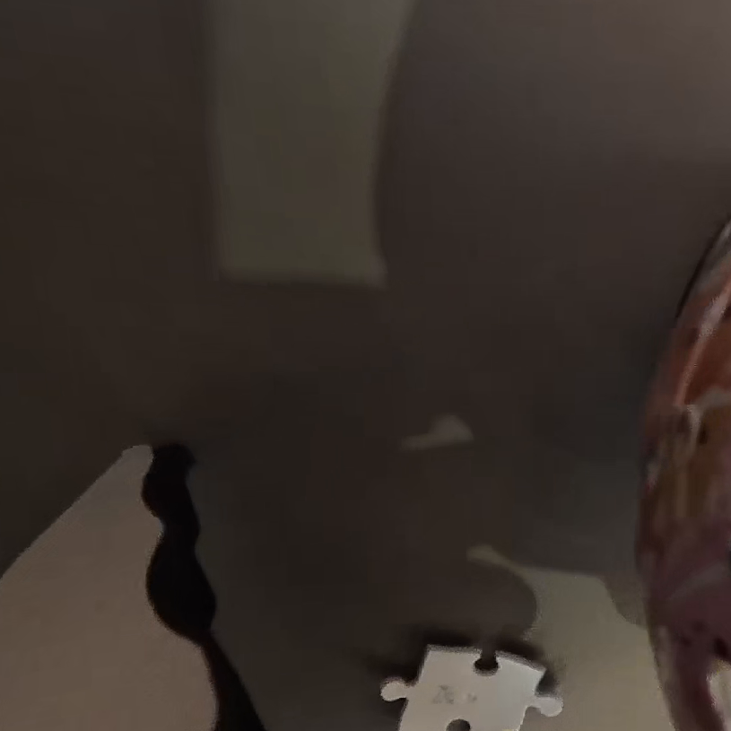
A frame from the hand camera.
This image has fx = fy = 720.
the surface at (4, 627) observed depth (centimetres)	9
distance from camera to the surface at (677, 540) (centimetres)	6
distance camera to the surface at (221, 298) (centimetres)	14
